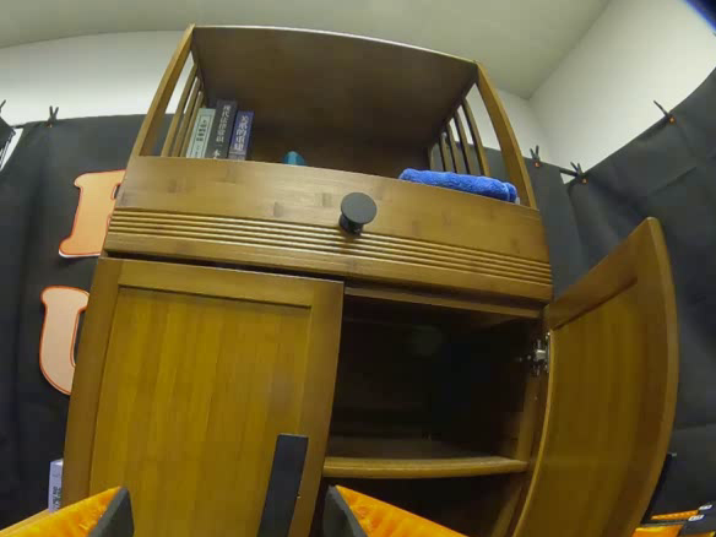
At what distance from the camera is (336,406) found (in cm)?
71.6

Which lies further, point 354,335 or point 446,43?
point 446,43

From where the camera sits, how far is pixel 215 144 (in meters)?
0.665

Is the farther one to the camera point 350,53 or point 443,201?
point 350,53

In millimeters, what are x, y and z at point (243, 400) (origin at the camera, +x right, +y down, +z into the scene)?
(-112, 153, 367)

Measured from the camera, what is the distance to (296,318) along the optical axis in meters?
0.405

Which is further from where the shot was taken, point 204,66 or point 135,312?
point 204,66

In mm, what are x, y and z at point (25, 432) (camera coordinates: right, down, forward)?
(-872, 511, 690)

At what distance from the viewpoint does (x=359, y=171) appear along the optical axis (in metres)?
0.962

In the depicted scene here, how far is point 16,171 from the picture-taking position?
889mm

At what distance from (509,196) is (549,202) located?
0.783 m

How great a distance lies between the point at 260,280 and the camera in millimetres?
403

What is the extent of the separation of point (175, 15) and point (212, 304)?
7.538 feet

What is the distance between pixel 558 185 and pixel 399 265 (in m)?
1.083

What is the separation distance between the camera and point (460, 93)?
794 mm

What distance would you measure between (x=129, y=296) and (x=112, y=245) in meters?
0.073

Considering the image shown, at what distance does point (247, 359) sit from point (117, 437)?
0.570 ft

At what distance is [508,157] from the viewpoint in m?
0.597

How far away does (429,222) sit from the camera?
47.4cm

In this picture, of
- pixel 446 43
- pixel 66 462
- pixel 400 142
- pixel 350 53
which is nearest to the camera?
pixel 66 462

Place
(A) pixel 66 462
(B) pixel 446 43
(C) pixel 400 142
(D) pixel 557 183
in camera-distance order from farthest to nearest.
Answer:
(B) pixel 446 43 > (D) pixel 557 183 > (C) pixel 400 142 > (A) pixel 66 462

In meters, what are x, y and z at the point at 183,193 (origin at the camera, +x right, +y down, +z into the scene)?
(-0.200, -0.106, 0.423)

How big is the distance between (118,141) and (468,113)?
1019mm
